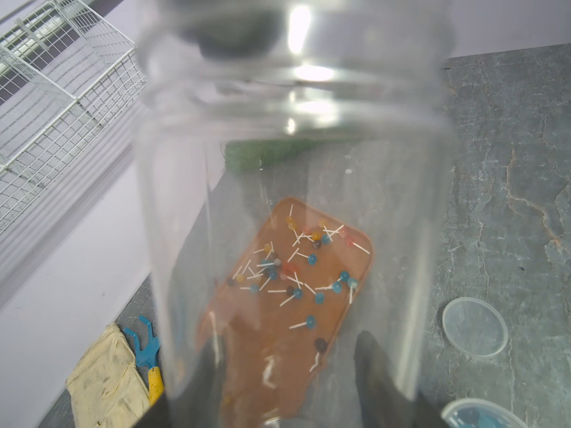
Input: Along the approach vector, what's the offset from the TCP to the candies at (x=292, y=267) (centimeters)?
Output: 23.5 centimeters ahead.
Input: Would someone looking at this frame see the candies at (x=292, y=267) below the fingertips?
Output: No.
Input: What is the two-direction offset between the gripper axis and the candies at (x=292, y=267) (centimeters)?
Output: You'd move 1.2 centimeters to the right and 15.4 centimeters down.
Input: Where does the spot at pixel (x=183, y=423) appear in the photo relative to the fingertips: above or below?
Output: In the photo, the spot at pixel (x=183, y=423) is below the fingertips.
